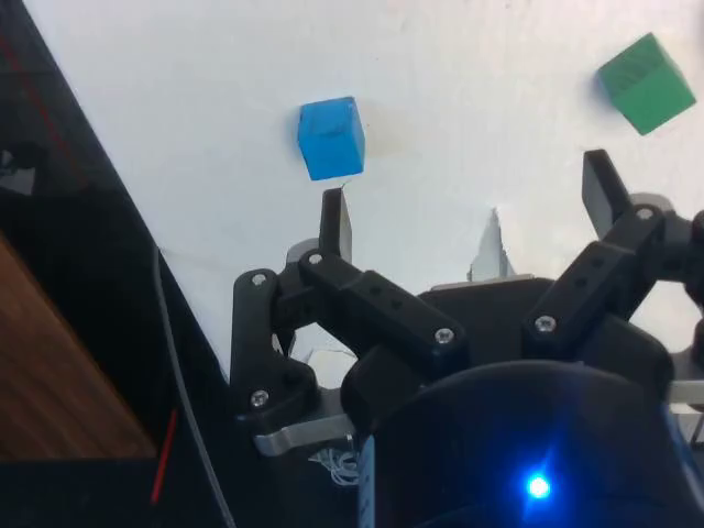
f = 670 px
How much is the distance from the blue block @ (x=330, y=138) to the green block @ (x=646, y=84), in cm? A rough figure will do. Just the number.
25
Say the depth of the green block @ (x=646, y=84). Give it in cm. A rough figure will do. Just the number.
52
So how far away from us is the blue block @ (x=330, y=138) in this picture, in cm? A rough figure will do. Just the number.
57
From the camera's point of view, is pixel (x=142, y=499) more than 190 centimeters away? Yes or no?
No
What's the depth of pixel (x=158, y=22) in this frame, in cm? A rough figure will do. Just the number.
55
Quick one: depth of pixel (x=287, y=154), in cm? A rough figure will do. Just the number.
65
